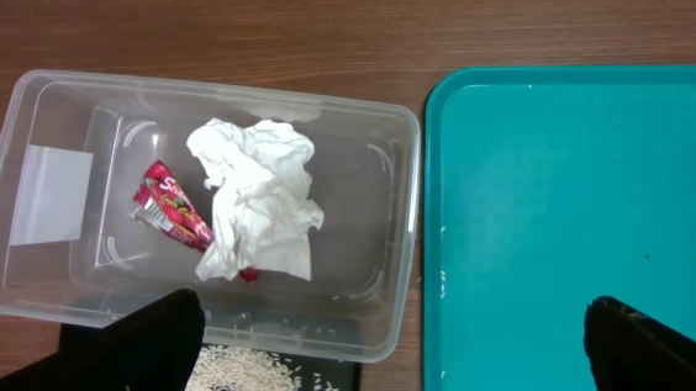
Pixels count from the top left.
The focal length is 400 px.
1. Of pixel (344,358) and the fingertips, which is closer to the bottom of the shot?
Pixel (344,358) is closer to the bottom edge than the fingertips.
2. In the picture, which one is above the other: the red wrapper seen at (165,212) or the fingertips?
In the picture, the red wrapper seen at (165,212) is above the fingertips.
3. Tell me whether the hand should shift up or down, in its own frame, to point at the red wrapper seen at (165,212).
You'd move down.
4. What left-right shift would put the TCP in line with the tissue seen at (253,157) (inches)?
Around 5 in left.
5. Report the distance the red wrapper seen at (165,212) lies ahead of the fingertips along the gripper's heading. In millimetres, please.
It's 229 mm.
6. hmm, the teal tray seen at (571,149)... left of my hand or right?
The teal tray seen at (571,149)? right.
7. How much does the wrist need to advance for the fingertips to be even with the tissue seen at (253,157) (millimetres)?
248 mm.
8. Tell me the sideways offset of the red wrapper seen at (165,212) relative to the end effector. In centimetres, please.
About 20 cm left, I think.
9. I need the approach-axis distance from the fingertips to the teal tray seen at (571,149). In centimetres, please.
The teal tray seen at (571,149): 28 cm.
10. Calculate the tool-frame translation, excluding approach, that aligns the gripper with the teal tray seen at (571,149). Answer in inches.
Go 7 in right and 3 in down.
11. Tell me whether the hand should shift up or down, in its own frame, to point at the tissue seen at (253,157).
The gripper should go down.
